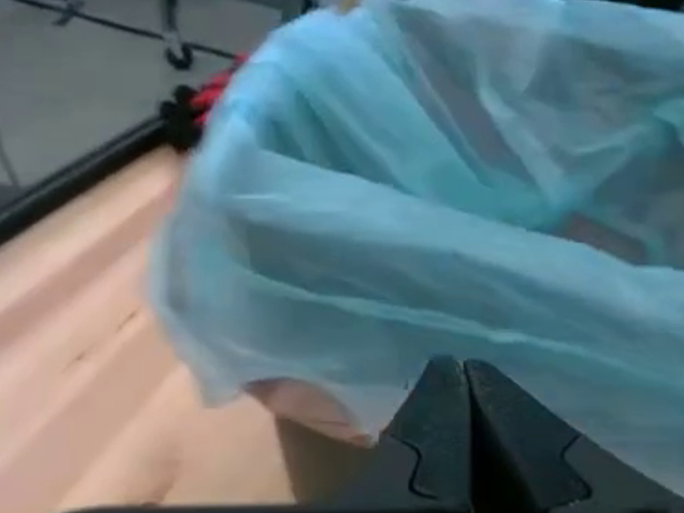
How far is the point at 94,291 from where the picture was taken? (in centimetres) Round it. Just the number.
45
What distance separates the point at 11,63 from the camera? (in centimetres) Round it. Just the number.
263
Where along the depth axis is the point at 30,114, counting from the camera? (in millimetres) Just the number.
2275
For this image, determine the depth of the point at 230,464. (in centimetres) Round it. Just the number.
34
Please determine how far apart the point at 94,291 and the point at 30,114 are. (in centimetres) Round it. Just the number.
211
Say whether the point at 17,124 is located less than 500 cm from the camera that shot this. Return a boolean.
true
